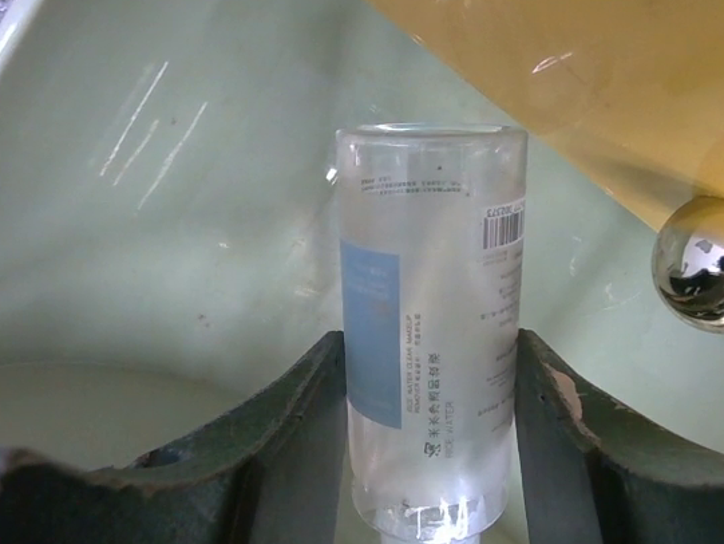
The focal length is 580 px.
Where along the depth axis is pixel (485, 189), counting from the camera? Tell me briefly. The distance from the camera to pixel (485, 189) is 10.8 centimetres.
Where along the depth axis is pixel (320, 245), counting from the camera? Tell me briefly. The distance from the camera to pixel (320, 245) is 21.3 centimetres.
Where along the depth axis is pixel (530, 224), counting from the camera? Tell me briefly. The distance from the camera to pixel (530, 224) is 23.0 centimetres.
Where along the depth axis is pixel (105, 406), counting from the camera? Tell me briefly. The distance from the camera to pixel (105, 406) is 20.1 centimetres.
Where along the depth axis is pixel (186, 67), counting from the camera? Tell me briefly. The distance from the camera to pixel (186, 67) is 18.6 centimetres.
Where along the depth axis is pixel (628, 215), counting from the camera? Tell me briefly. The distance from the camera to pixel (628, 215) is 23.9 centimetres.
